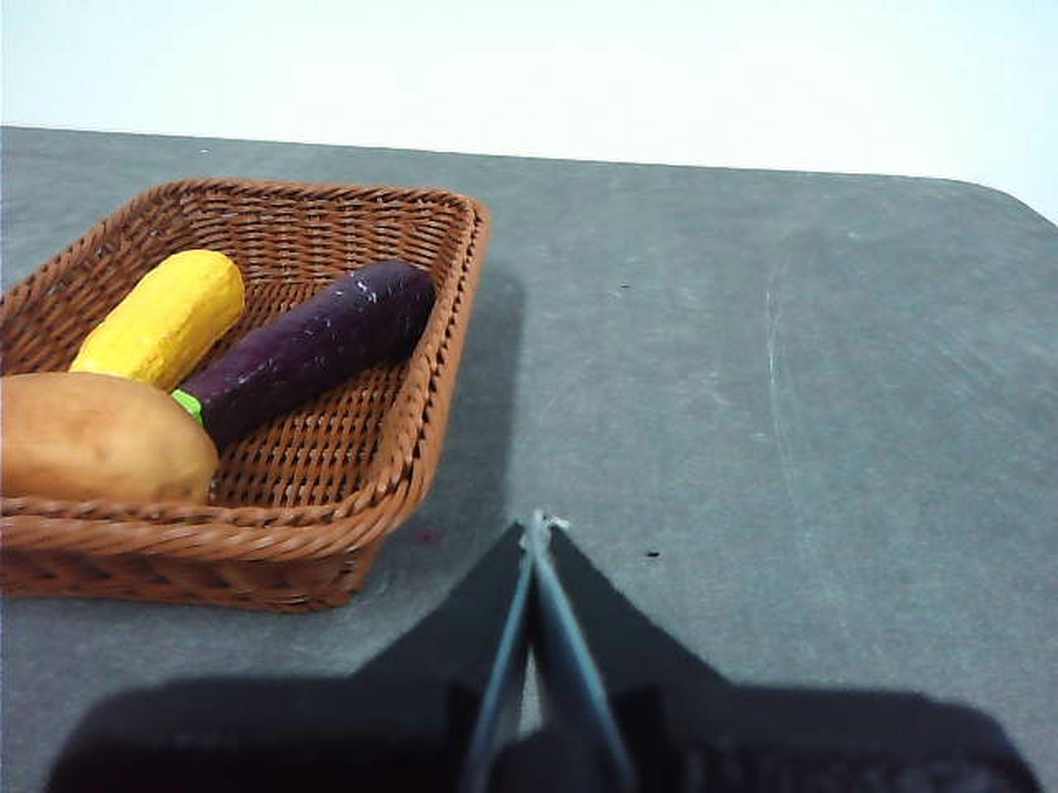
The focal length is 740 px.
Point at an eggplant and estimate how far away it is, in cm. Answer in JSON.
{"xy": [366, 321], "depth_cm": 34.8}
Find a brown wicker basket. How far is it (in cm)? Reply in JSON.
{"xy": [314, 488], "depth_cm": 30.0}
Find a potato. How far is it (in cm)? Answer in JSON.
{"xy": [86, 436], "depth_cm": 23.1}
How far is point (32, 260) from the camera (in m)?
0.479
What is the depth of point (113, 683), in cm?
23.5
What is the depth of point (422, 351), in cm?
29.8
